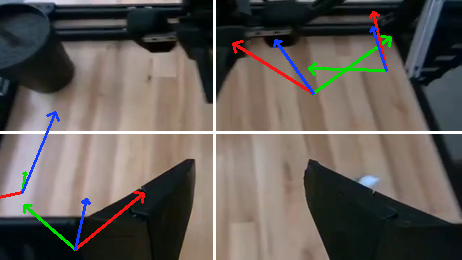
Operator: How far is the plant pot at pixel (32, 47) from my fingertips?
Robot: 406 millimetres
